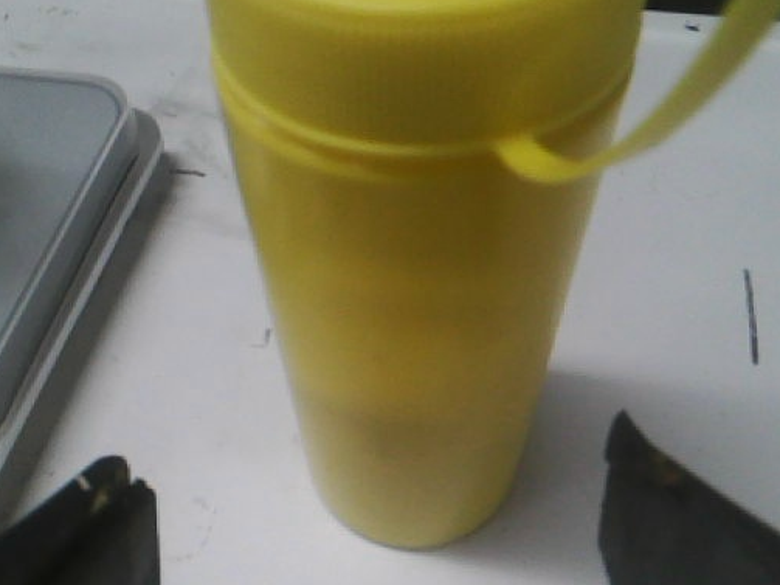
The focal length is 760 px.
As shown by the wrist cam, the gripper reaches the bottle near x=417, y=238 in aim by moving up.
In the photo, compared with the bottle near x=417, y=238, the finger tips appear lower.
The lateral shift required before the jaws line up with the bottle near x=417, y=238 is 0.005 m right.
